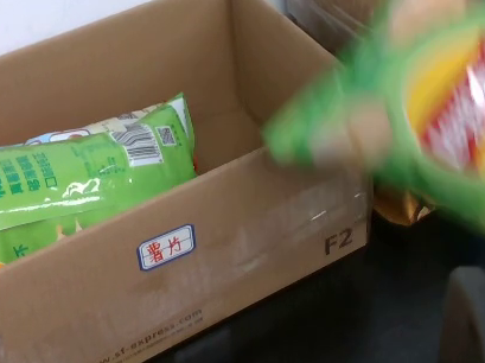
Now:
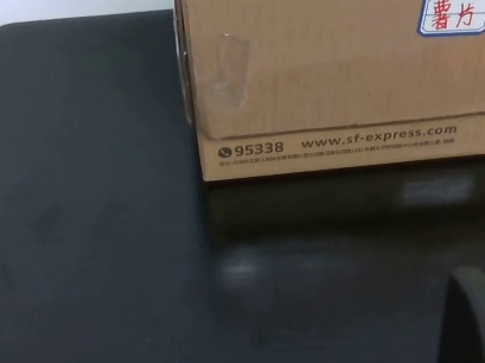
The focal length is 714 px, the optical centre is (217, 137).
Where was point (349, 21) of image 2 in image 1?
[81, 286]
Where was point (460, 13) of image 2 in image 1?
[170, 245]
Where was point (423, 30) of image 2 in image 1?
[145, 266]
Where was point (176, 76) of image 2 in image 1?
out of view
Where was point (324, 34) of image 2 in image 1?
[63, 302]
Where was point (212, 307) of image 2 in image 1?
out of view
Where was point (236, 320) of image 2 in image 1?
out of view
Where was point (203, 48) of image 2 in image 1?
out of view
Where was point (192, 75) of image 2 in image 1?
out of view
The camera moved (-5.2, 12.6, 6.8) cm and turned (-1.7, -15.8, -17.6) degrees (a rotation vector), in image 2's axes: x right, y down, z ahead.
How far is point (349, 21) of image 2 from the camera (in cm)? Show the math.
In image 1: (81, 286)
Lens distortion: small
Without the rotation = (81, 286) rotated by (1.7, 15.8, 17.6) degrees = (242, 244)
Shift in y = 244 - 21 = 223 px
Pixels from centre = 244 - 137 = 107 px
Depth = (focal length * move down - pixels from centre * move ahead) / shift = (714 * 12.6 - 107 * 6.8) / 223 = (8996.4 - 727.6) / 223 = 8268.8 / 223 = 37.1 cm
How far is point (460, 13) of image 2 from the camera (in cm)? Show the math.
In image 1: (170, 245)
Lens distortion: small
Without the rotation = (170, 245) rotated by (1.7, 15.8, 17.6) degrees = (338, 236)
Shift in y = 236 - 13 = 223 px
Pixels from centre = 236 - 137 = 99 px
Depth = (focal length * move down - pixels from centre * move ahead) / shift = (714 * 12.6 - 99 * 6.8) / 223 = (8996.4 - 673.2) / 223 = 8323.2 / 223 = 37.3 cm
